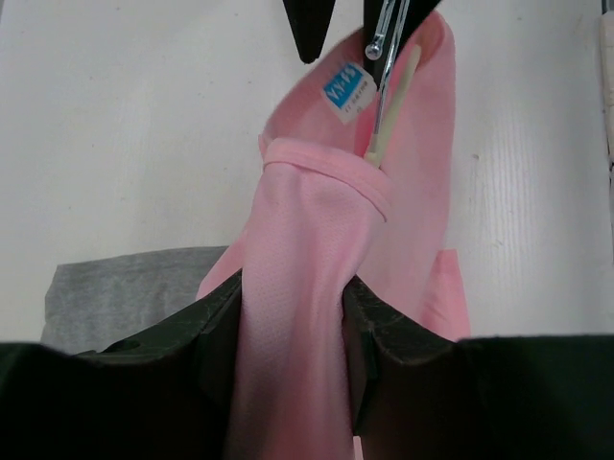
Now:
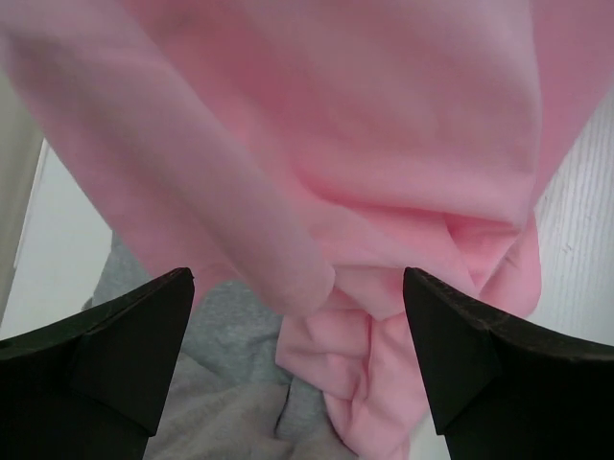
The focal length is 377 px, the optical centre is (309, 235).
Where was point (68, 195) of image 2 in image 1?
out of view
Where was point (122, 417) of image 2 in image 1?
on the gripper
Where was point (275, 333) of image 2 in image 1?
hidden
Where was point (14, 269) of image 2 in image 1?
out of view
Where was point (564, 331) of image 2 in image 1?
[510, 322]
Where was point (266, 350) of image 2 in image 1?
hidden
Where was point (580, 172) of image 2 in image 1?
[496, 171]
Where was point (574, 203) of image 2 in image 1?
[495, 200]
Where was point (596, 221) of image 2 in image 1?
[517, 214]
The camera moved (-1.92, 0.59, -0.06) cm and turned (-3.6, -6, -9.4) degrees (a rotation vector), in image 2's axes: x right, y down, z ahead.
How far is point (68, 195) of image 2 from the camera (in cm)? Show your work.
Same point in image 1: out of view, so can't triangulate
Depth ≈ 46.8 cm
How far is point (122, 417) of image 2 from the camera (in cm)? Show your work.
Same point in image 1: it moves with the camera, so can't triangulate
Depth ≈ 9.5 cm
